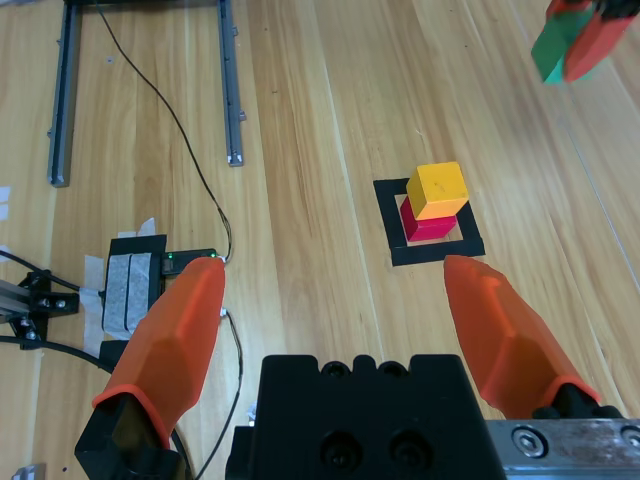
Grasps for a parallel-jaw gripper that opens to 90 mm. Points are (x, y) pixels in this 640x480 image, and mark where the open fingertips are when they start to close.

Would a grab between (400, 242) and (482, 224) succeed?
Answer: No

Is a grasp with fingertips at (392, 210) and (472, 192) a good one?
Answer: Yes

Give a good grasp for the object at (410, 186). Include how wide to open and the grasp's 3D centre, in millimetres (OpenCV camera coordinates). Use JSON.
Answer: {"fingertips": [[388, 204], [475, 194]], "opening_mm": 89, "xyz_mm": [109, -48, 380]}

